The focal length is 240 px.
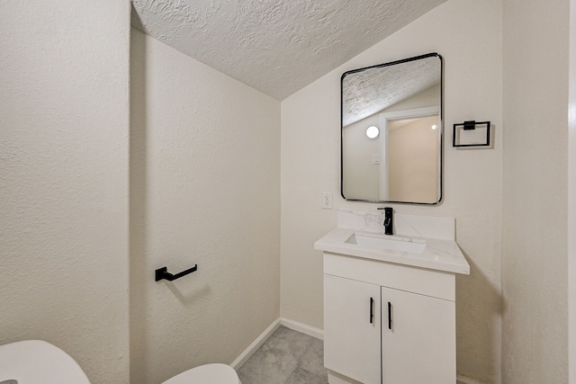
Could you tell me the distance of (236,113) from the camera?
5.13ft

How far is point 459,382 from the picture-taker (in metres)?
1.49

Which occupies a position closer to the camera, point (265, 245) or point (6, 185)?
point (6, 185)

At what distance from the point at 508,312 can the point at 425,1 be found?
180cm

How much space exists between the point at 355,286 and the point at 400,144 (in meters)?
0.96

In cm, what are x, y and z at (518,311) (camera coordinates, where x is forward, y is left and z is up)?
(114, -108, -56)

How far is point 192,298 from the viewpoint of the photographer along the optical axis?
1303 mm

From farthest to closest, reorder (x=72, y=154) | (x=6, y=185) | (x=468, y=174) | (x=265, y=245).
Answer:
(x=265, y=245), (x=468, y=174), (x=72, y=154), (x=6, y=185)

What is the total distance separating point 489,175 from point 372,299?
0.98 m

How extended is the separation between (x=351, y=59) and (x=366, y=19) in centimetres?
35

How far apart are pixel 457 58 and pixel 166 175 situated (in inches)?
69.9

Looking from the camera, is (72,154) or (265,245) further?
(265,245)

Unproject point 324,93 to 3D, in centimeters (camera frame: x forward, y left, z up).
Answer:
(186, -28, 75)

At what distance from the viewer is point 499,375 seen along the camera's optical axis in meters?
1.42

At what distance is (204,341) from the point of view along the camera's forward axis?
1.37 m

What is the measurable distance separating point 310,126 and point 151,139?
3.87ft

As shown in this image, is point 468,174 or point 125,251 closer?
point 125,251

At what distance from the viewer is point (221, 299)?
1488 mm

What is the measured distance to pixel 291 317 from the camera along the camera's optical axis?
206 centimetres

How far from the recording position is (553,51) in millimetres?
822

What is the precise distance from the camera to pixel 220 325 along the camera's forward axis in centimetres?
147

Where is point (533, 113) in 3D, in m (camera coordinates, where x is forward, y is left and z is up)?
(0.99, -0.99, 0.32)

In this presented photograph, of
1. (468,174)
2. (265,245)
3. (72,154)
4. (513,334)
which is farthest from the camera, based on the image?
(265,245)
